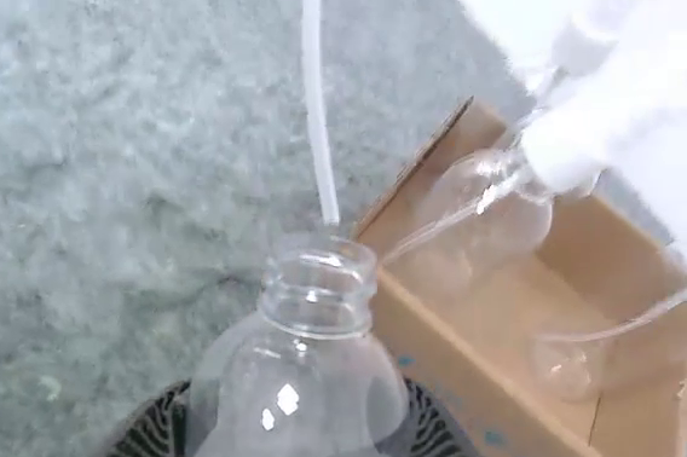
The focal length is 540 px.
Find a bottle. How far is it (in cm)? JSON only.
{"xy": [298, 405], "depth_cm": 10.1}
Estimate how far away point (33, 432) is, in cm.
16.9
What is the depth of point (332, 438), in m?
0.101
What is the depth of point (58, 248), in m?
0.201
